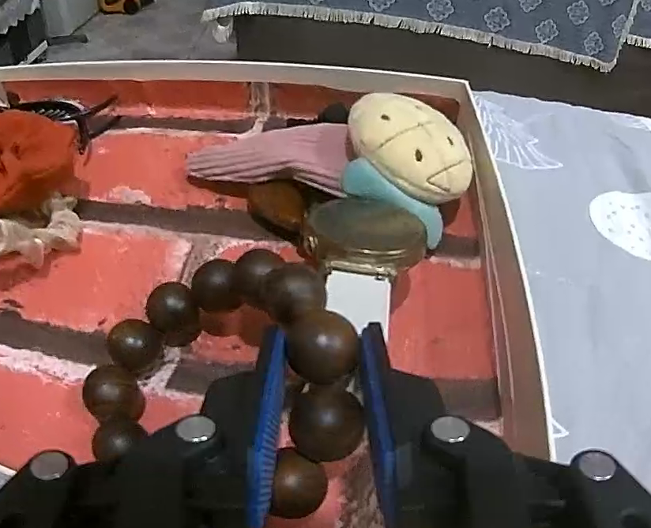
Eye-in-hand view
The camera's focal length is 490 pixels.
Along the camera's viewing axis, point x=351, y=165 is 19 cm out.
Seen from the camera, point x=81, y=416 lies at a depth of 15 cm.
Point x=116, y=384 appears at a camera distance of 14 cm.
